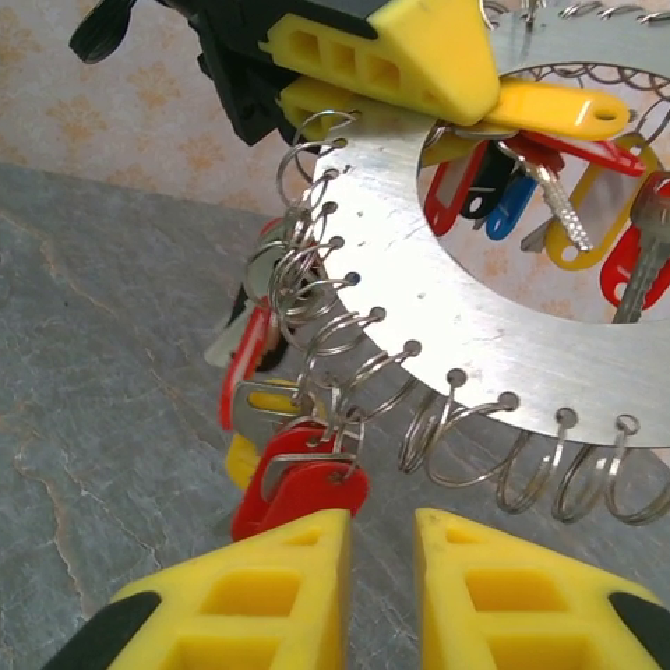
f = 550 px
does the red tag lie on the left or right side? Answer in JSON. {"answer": "right"}
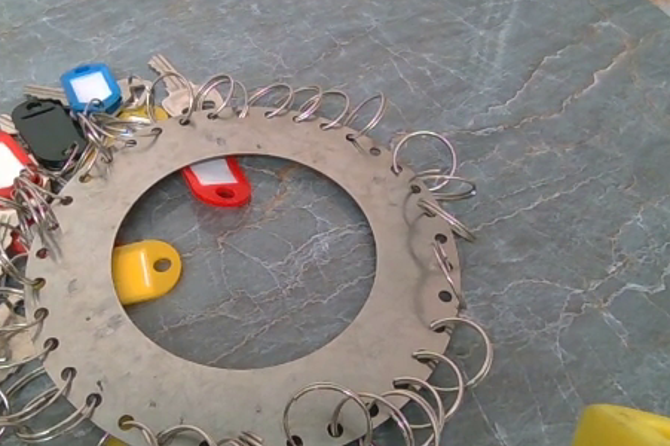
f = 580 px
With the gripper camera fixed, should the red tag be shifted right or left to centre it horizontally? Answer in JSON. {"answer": "right"}
